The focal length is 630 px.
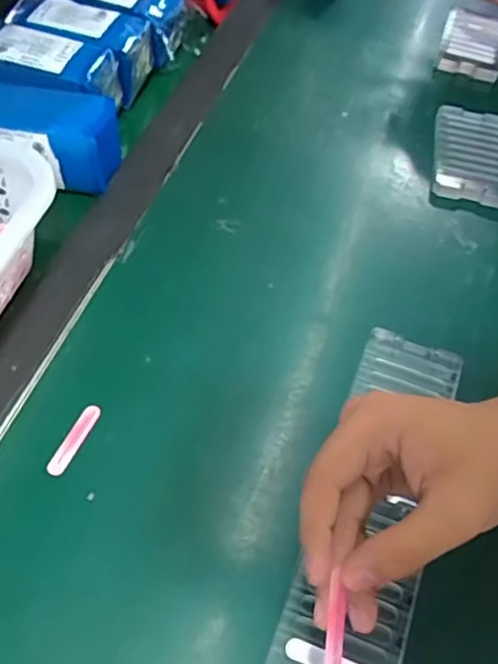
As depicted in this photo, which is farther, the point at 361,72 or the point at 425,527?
the point at 361,72

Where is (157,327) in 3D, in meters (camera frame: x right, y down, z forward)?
(-0.065, -0.003, 0.456)

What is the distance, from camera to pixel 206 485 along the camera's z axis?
38.6 cm

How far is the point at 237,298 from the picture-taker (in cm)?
48.7

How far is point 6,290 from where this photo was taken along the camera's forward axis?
445 mm

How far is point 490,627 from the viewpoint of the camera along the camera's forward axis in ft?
1.204

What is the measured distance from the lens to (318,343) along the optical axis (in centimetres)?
45.6

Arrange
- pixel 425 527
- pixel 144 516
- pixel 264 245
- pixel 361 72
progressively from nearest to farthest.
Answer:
1. pixel 425 527
2. pixel 144 516
3. pixel 264 245
4. pixel 361 72

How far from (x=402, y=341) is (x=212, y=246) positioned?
17.0 centimetres

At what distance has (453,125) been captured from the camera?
0.633 m

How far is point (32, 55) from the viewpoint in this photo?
1.812 ft

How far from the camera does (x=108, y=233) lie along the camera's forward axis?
51.4 centimetres

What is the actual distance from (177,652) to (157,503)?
0.084 meters

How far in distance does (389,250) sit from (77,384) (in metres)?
0.270

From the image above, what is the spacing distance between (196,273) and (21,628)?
0.895 feet

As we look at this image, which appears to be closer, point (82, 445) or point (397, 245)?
point (82, 445)

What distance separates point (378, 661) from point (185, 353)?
23.0cm

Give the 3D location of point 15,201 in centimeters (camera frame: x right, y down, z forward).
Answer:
(-16.8, -9.3, 46.7)

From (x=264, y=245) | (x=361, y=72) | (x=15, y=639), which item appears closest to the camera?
(x=15, y=639)

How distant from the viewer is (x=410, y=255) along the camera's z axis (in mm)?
523

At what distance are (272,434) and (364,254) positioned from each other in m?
0.185

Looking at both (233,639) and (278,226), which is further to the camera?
(278,226)

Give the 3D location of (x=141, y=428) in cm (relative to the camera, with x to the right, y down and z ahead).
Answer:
(-6.9, 6.3, 40.8)
